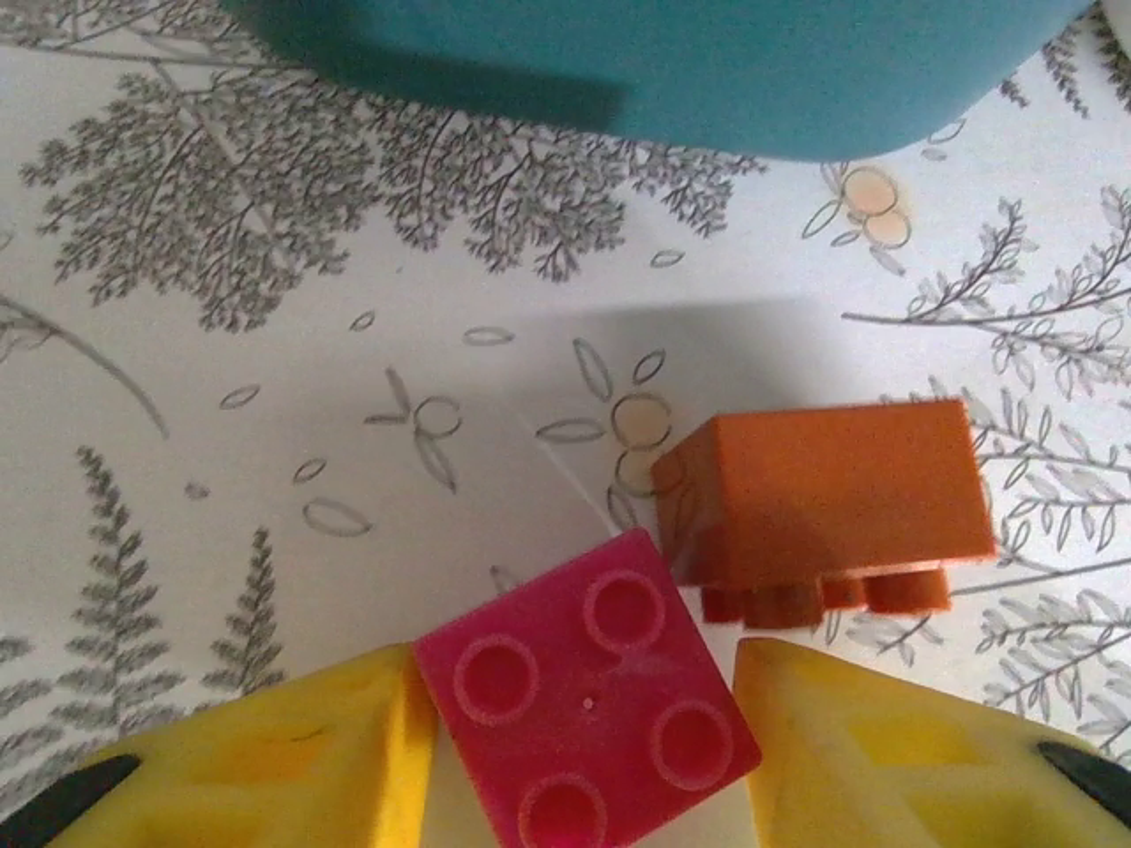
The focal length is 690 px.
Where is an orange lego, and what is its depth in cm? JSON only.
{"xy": [803, 513], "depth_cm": 7.6}
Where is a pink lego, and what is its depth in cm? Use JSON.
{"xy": [591, 714], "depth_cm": 7.7}
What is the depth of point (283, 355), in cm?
10.5
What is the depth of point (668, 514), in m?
0.099
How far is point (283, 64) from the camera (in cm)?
11.7
